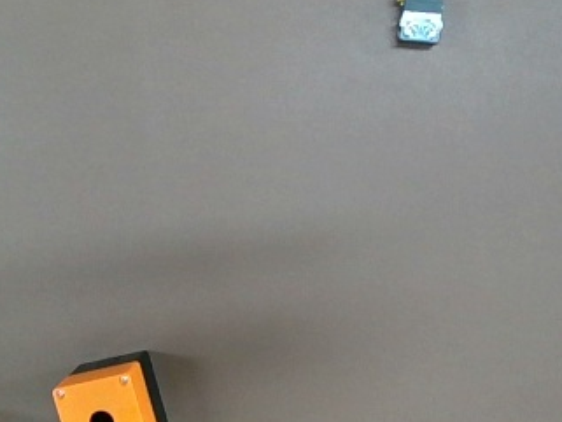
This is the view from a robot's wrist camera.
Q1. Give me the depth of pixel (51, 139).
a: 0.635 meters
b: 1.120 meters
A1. a

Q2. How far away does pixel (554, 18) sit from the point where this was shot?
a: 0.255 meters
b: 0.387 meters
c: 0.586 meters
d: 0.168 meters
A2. c

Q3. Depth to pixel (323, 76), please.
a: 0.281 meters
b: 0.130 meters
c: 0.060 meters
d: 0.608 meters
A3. d

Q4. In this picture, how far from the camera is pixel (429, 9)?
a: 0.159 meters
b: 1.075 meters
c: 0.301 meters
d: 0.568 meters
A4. d

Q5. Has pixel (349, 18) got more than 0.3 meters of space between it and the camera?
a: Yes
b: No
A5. a

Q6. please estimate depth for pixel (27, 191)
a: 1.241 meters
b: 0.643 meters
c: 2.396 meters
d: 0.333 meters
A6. b

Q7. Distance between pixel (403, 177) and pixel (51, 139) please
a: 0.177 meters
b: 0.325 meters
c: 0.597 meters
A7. b

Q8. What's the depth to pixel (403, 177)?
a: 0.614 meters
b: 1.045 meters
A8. a

